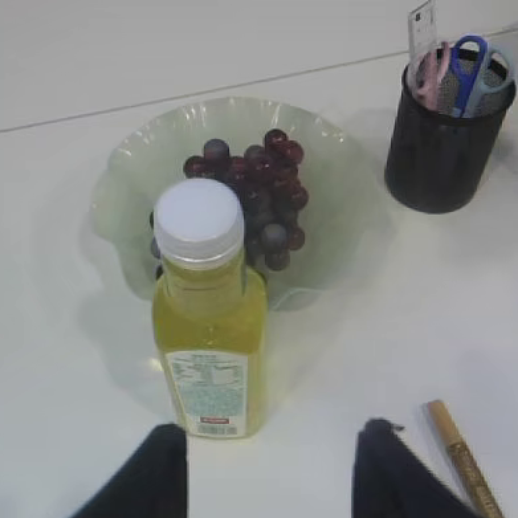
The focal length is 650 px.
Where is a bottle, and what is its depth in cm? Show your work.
Pixel: (208, 326)
Endpoints: (153, 309), (266, 309)
Apparent span = 266 − 153 = 113 px
True span ≈ 5.9 cm
Depth = focal length × true span ÷ apparent span = 650 × 5.9 ÷ 113 = 33.9 cm
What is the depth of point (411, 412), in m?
0.450
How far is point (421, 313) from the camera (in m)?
0.496
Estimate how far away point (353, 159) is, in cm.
52.2
